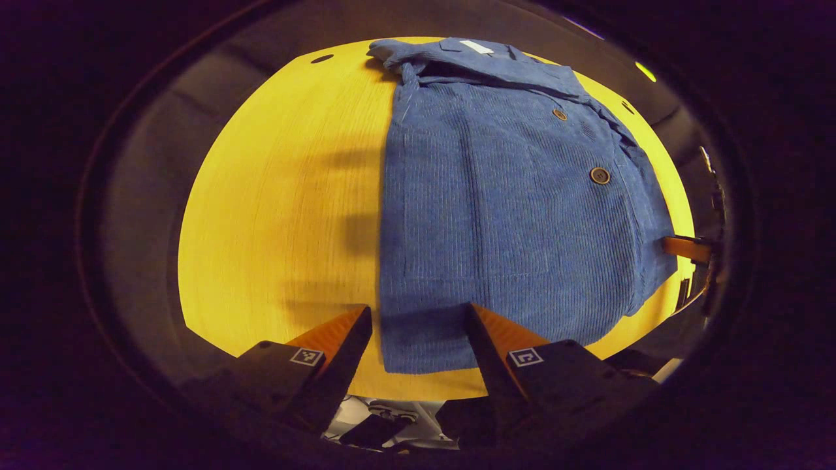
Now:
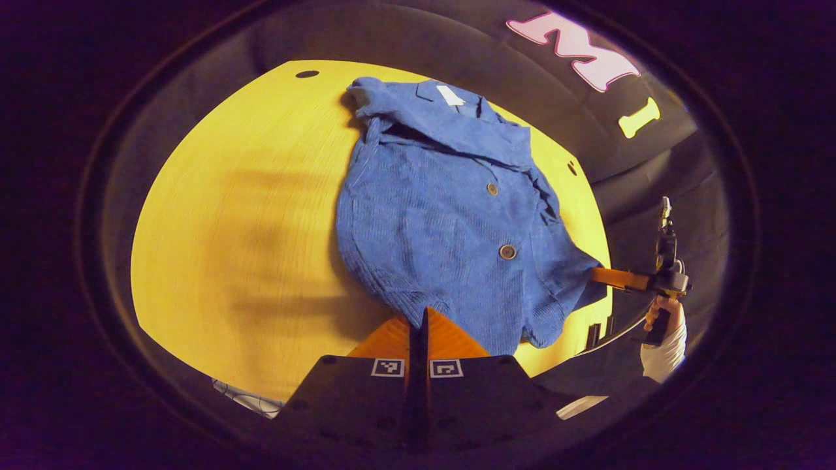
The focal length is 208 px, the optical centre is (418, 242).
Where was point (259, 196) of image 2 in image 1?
[300, 158]
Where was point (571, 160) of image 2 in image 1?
[622, 100]
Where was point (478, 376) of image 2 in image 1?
on the gripper
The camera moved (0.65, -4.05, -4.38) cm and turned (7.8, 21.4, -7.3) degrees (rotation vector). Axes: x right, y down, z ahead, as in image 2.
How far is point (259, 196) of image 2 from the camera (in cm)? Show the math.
Same point in image 1: (300, 158)
Lens distortion: too large to triangulate
Estimated depth ~ 18.3 cm
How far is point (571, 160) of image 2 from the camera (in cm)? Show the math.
Same point in image 1: (622, 100)
Lens distortion: too large to triangulate
Estimated depth ~ 55.6 cm
